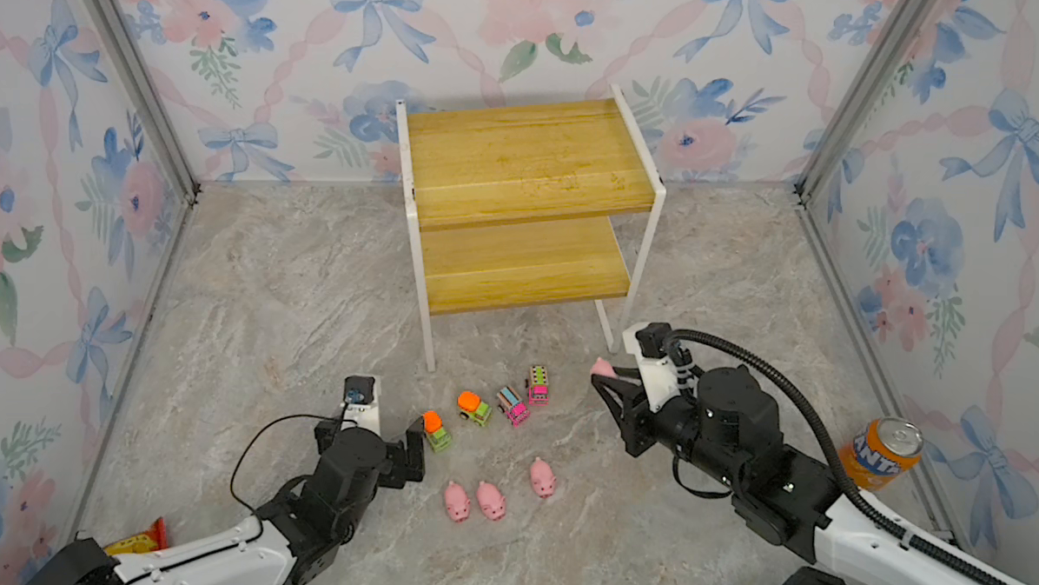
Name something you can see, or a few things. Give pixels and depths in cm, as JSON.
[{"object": "wooden two-tier shelf white frame", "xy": [502, 195], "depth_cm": 76.1}, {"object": "pink toy truck blue top", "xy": [508, 400], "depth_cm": 92.0}, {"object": "pink toy truck green top", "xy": [539, 389], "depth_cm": 93.5}]
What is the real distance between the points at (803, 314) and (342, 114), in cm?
84.0
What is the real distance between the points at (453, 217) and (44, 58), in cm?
59.2
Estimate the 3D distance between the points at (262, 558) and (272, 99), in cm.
77.4
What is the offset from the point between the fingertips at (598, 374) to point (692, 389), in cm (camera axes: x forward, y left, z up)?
-6.3, -9.3, -0.6
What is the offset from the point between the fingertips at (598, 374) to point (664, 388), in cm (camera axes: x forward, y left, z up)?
-10.3, -4.8, 0.3
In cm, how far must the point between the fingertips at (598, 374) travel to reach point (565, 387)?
17.4
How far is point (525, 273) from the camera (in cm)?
90.5
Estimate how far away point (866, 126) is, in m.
1.10
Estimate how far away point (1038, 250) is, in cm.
76.7
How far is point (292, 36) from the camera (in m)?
1.02
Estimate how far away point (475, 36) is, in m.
1.03
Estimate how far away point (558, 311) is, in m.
1.06
